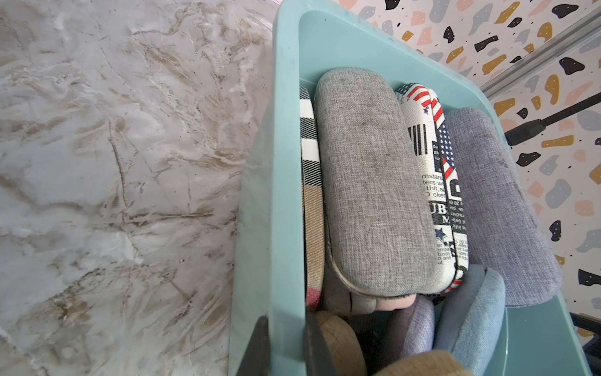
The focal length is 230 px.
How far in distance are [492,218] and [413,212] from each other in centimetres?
8.9

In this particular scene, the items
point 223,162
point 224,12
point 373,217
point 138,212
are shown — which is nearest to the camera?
point 373,217

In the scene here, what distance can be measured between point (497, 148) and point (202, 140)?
286 mm

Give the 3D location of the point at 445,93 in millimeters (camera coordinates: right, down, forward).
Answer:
(131, -80, 225)

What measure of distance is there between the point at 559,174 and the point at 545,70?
0.780 ft

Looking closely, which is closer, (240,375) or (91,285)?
(240,375)

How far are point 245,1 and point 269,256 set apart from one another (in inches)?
17.27

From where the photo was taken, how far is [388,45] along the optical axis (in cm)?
18.4

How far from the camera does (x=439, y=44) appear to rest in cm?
56.9

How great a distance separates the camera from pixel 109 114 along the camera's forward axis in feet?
0.76

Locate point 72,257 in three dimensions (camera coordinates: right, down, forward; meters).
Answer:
(-0.193, 0.055, 0.181)

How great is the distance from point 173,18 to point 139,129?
17.0 centimetres

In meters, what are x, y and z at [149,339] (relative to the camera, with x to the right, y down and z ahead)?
(-0.131, 0.123, 0.188)

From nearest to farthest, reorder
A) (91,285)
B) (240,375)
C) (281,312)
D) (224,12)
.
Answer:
(240,375) < (281,312) < (91,285) < (224,12)

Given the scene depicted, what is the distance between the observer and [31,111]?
19.9cm

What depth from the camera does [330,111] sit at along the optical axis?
16.3 cm

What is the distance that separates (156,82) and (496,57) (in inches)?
29.50

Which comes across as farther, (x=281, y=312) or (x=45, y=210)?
(x=45, y=210)

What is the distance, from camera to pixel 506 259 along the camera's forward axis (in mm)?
172

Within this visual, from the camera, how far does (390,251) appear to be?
0.13 metres

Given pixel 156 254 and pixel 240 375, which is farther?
pixel 156 254

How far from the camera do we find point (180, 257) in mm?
220

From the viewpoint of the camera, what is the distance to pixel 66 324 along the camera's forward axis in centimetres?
16.6
